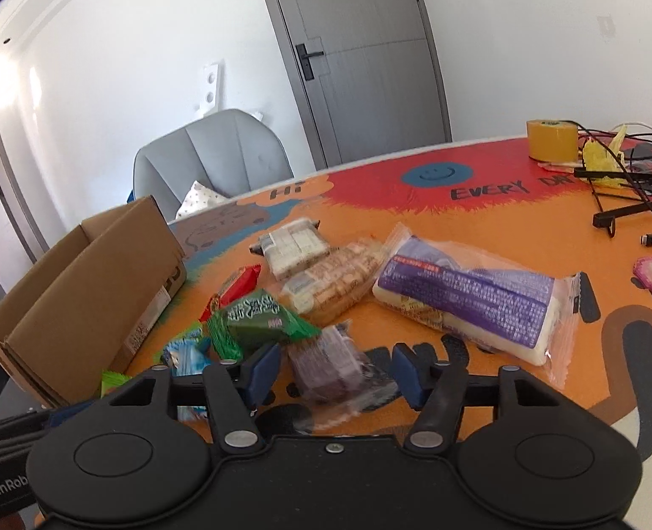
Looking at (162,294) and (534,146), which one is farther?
(534,146)

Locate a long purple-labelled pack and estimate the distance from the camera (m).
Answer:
(474, 298), 0.148 m

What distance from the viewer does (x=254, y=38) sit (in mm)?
1425

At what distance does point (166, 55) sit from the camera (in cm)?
142.4

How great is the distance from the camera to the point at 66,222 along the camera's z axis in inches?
79.12

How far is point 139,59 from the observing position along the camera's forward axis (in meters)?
1.410

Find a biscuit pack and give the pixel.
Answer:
(334, 281)

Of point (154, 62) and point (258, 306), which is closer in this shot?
point (258, 306)

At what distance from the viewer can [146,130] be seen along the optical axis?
1.681 m

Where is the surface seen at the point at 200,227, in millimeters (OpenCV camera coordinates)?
(-188, -57, 444)

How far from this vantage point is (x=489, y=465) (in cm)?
4.3

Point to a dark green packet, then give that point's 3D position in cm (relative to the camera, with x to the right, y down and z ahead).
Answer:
(258,321), at (-3.5, 2.9, 15.8)

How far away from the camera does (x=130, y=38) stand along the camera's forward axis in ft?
4.307

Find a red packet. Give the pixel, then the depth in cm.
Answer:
[237,285], 24.6 cm

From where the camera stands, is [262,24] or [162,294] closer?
[162,294]

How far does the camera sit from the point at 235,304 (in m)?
0.170

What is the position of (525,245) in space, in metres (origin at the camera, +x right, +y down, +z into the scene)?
(0.159, -0.017, 0.215)

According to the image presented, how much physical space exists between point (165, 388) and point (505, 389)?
0.309ft

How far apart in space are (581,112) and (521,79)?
1.077ft

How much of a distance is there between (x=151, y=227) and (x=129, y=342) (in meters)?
0.106

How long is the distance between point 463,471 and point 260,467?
0.120 ft

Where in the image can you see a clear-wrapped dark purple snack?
(332, 368)
